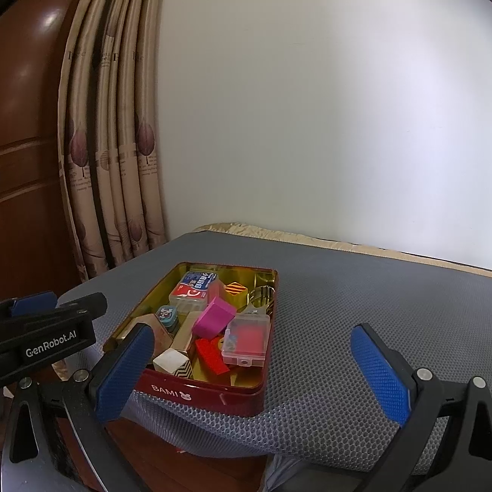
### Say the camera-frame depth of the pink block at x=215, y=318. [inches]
Somewhere near 11.0 in.

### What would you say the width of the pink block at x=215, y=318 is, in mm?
35 mm

